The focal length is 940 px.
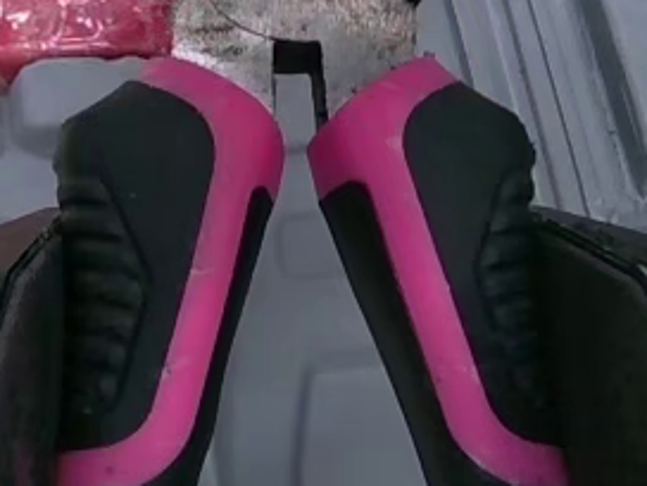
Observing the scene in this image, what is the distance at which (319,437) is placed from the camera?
17.9 centimetres

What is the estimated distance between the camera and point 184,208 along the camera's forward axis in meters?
0.087

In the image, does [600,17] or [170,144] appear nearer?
[170,144]

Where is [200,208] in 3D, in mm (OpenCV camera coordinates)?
(-11, -3, 87)

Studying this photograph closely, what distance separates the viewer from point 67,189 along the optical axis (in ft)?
0.281

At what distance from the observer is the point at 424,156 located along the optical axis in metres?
0.089

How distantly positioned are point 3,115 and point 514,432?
0.143 meters

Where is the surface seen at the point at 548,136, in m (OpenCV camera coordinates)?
(0.043, -0.021, 0.186)

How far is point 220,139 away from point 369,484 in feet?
0.337

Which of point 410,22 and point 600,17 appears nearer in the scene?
point 410,22

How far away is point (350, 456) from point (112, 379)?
0.347 feet

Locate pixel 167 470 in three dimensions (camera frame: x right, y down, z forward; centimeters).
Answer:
(-1.3, 1.9, 8.1)

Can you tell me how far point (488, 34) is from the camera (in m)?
0.193

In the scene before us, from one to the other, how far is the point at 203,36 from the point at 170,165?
1.9cm

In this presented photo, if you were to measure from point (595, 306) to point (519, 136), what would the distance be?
0.063ft

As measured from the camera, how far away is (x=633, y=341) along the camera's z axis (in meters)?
0.076

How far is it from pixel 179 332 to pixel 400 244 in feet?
0.069

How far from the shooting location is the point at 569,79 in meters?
0.192

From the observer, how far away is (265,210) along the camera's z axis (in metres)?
0.094

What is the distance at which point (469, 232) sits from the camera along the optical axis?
0.284 ft
